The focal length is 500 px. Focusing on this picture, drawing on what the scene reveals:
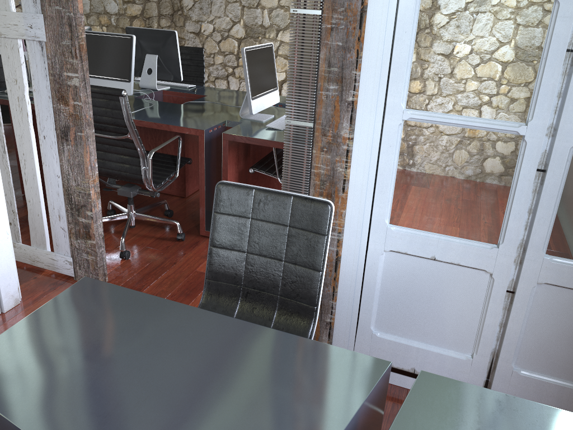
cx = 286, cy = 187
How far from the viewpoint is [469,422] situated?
1121 mm

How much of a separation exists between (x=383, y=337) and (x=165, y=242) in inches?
65.4

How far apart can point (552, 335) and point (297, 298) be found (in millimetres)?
973

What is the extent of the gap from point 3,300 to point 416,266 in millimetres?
1969

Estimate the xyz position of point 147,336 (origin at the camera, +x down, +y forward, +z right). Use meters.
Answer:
(0.40, 1.34, -0.37)

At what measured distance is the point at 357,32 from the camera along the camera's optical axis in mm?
1698

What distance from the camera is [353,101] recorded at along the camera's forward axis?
1780 millimetres

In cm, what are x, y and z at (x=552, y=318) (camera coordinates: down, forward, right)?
(48, 181, 97)

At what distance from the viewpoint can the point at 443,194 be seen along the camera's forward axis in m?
1.80

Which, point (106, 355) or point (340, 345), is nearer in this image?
point (106, 355)

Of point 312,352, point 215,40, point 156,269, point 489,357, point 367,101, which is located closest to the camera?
point 312,352

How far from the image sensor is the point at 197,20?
510 cm

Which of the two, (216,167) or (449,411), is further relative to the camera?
(216,167)

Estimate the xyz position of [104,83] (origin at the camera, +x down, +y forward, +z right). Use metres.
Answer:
(-0.75, 3.57, -1.31)

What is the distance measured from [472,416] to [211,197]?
7.84 feet

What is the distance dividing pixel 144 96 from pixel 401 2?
2.77 meters

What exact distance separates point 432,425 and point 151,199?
3090 millimetres

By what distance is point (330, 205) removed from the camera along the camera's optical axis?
161 centimetres

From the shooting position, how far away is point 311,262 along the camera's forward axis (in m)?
1.65

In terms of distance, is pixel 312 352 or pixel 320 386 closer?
pixel 320 386

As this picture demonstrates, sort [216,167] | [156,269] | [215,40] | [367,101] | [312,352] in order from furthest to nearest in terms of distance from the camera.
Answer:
[215,40]
[216,167]
[156,269]
[367,101]
[312,352]

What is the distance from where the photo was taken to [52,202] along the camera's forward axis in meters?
2.62

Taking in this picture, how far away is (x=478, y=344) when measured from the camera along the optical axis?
6.36 feet
